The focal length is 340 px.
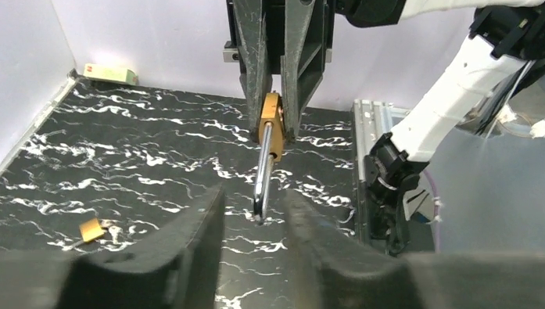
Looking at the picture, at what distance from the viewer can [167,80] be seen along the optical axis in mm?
872

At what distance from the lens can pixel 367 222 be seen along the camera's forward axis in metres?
0.623

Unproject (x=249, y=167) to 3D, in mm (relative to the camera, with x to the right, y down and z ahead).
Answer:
(-49, 28, 702)

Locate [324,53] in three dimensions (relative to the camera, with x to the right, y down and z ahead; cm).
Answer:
(3.3, -6.5, 22.1)

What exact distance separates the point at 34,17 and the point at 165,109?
34.7cm

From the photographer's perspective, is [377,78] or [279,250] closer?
[279,250]

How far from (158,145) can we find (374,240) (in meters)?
0.475

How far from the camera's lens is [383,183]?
605mm

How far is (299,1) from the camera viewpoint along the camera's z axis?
0.612 ft

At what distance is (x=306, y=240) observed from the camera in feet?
0.287

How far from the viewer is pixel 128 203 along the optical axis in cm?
62.1

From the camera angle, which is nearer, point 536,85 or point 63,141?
point 63,141

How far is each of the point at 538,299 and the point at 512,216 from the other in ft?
2.591

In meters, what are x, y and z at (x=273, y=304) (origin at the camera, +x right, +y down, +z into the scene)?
(0.001, 0.232, 0.523)

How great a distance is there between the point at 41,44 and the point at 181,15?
0.338 m

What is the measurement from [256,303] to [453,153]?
1.822ft

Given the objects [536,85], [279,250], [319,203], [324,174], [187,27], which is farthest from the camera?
[536,85]

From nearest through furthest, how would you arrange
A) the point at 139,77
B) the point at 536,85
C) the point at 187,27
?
the point at 187,27 < the point at 139,77 < the point at 536,85

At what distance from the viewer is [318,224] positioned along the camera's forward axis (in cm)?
9.9

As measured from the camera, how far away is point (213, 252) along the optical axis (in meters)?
0.109

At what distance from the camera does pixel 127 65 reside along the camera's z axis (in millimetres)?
860

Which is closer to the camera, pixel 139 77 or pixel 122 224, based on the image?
pixel 122 224

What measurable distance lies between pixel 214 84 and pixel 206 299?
0.810m
